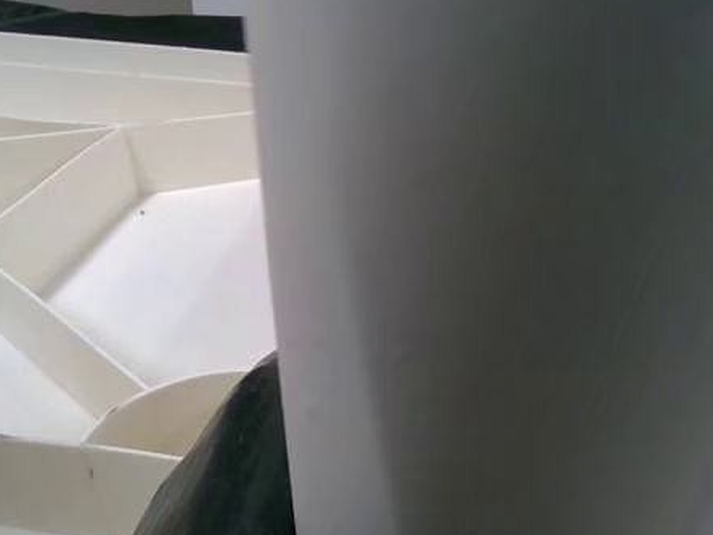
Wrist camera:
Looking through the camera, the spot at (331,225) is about 5.4cm away.
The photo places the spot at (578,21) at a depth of 4.1cm.
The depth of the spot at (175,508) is 6.1cm.
